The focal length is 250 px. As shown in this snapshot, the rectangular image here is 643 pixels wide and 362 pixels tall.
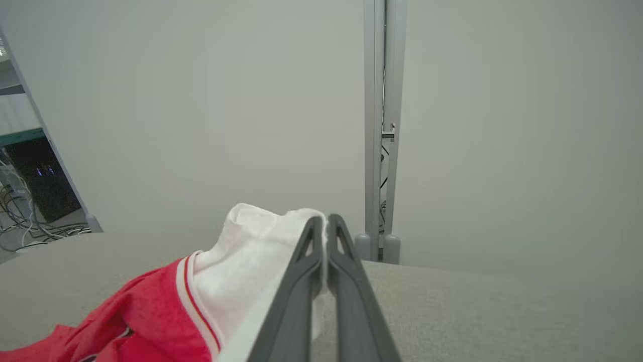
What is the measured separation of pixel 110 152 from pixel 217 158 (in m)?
0.381

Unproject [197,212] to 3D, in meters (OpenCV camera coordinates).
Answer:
(-0.367, 0.040, 0.734)

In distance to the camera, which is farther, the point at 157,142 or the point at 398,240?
the point at 157,142

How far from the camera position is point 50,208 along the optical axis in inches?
54.02

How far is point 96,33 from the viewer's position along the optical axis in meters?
0.575

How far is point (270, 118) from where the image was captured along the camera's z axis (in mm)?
554

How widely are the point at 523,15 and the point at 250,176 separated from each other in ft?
1.992

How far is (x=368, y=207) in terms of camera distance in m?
0.583

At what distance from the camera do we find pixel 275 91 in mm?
525

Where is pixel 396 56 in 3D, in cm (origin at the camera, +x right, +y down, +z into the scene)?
(13.6, -25.8, 44.5)

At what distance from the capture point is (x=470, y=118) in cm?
45.7

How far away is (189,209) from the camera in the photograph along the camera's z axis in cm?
73.8

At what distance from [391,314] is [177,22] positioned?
67.4 centimetres

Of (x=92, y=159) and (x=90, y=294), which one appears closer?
(x=90, y=294)

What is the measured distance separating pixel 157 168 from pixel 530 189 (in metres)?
0.911

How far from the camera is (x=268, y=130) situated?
567 millimetres

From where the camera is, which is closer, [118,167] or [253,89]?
[253,89]

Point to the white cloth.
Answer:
(251, 271)
